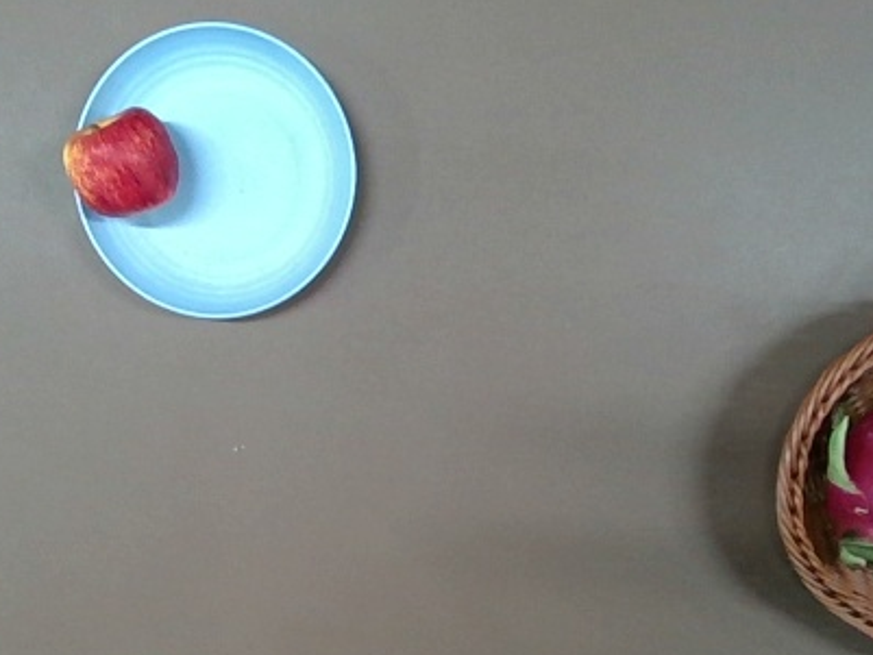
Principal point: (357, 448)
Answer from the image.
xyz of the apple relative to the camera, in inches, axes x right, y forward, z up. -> -6.0, 21.4, 7.4
